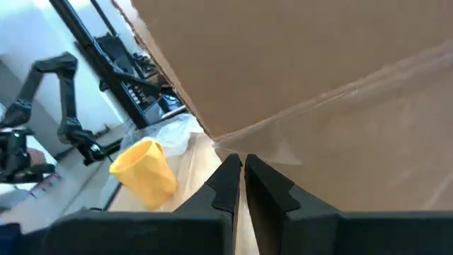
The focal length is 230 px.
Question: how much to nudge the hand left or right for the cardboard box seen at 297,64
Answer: 2.7 cm right.

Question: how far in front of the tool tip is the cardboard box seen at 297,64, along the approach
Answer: 2.7 cm.

